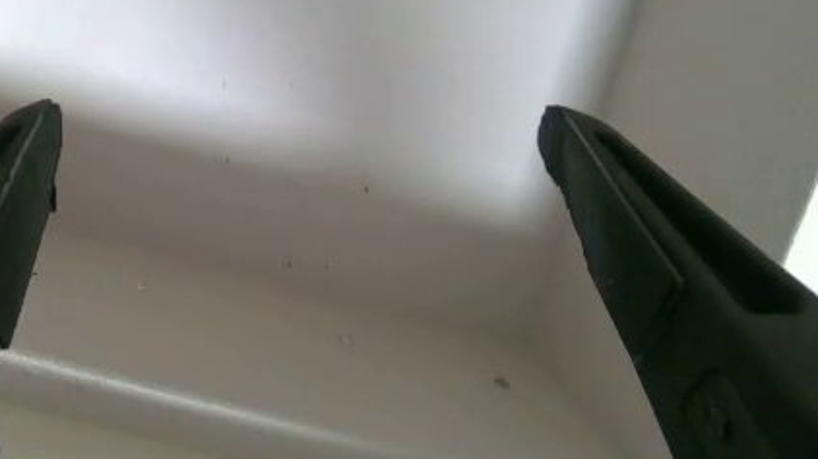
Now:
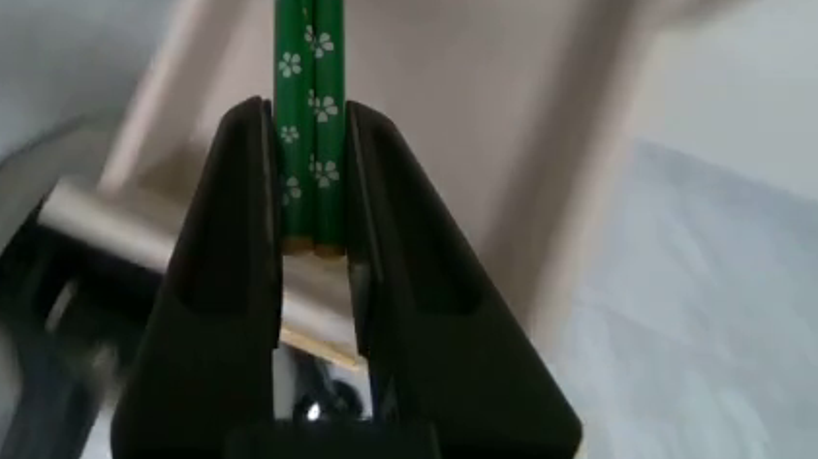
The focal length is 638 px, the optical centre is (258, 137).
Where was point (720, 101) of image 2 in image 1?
out of view
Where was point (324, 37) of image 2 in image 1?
moved
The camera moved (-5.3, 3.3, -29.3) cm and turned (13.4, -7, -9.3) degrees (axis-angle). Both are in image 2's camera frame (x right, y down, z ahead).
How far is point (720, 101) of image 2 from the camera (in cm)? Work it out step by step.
Same point in image 1: out of view, so can't triangulate
Depth ≈ 55.4 cm
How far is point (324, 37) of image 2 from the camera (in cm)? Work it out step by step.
Same point in image 1: it moved, so can't triangulate
Depth ≈ 13.5 cm
